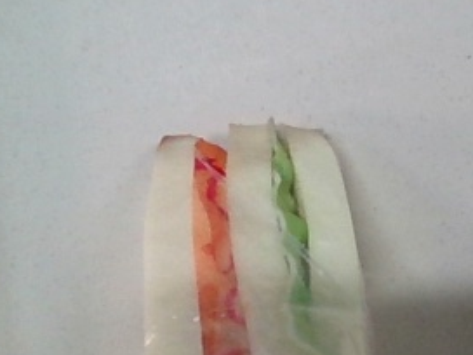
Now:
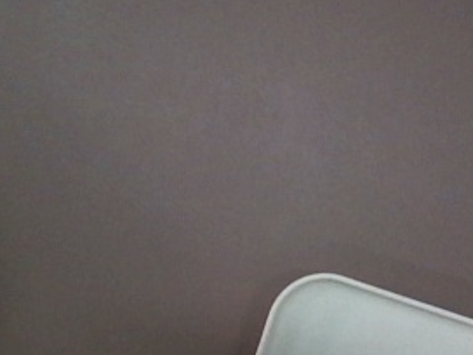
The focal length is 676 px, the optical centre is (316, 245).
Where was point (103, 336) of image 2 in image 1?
out of view
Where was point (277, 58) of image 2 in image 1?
out of view
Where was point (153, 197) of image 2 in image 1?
out of view
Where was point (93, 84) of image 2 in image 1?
out of view
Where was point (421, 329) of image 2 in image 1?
out of view
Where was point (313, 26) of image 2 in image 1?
out of view
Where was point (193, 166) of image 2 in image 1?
out of view
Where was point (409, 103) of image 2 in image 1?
out of view
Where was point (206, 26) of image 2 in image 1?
out of view
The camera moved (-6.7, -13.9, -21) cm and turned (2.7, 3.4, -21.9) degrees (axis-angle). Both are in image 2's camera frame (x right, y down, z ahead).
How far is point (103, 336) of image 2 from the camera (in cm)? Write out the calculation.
In image 1: out of view, so can't triangulate
Estimated depth: about 40.4 cm
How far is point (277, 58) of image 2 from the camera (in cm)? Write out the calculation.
In image 1: out of view, so can't triangulate
Estimated depth: about 40.3 cm
